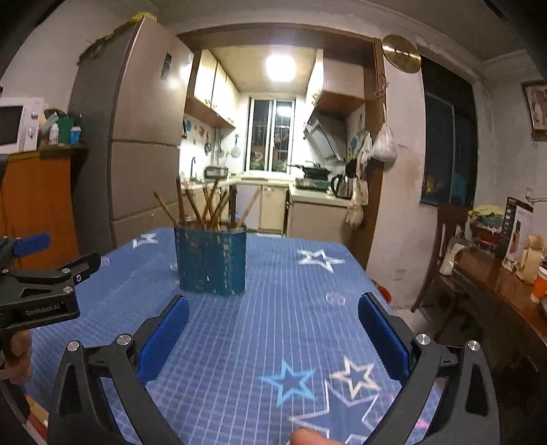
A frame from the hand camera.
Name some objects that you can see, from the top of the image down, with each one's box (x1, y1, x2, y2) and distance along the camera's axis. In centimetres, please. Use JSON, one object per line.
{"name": "white plastic bag", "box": [371, 105, 398, 162], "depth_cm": 113.1}
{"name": "range hood", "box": [304, 111, 347, 161], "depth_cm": 199.3}
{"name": "black frying pan", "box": [290, 164, 331, 180], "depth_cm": 214.5}
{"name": "electric kettle", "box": [331, 174, 356, 200], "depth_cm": 169.2}
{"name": "white plastic bag", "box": [346, 179, 369, 229], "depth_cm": 142.1}
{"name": "wooden chair", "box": [411, 204, 470, 341], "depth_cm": 126.1}
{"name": "blue plastic basket", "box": [174, 225, 247, 296], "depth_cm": 38.9}

